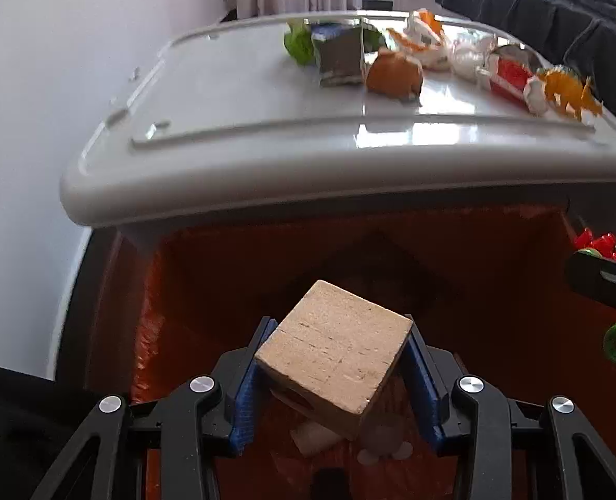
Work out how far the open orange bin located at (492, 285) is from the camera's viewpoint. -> around 31.2 centimeters
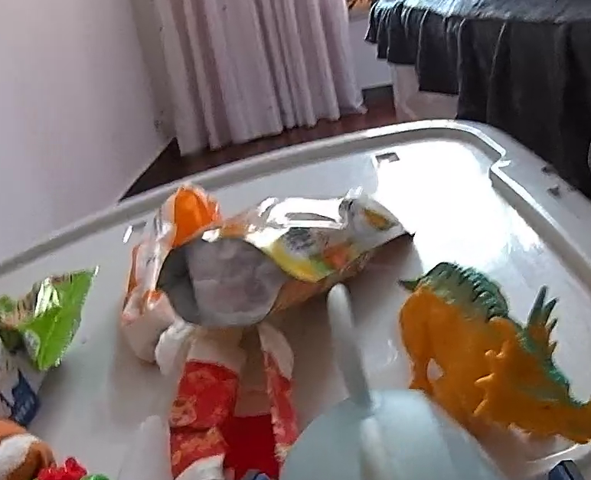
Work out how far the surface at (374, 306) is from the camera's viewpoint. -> around 22.2 centimeters
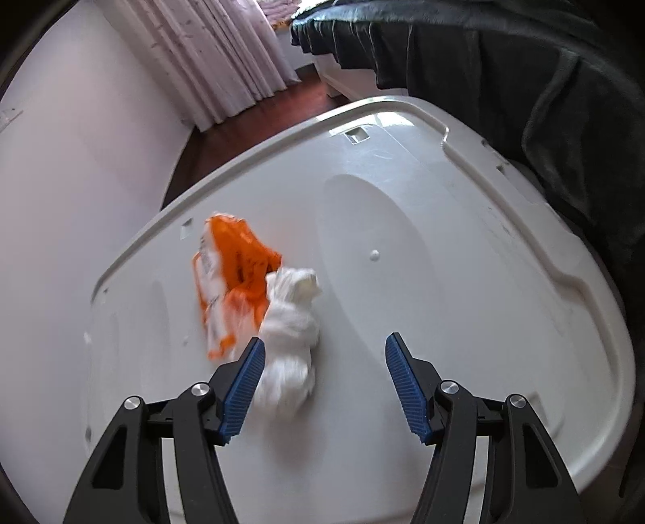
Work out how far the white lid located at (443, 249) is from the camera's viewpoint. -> around 15.2 centimeters
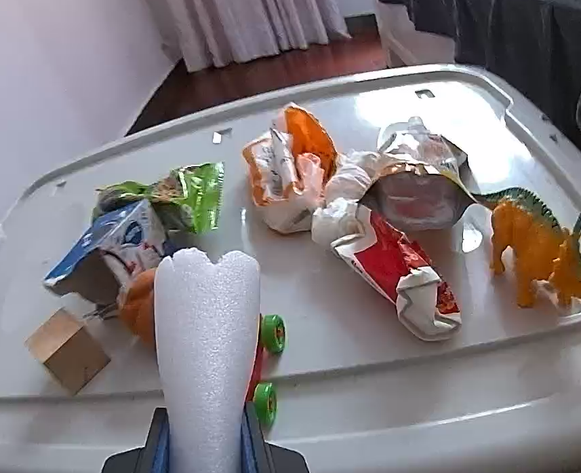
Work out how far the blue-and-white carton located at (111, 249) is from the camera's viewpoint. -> around 23.6 centimeters
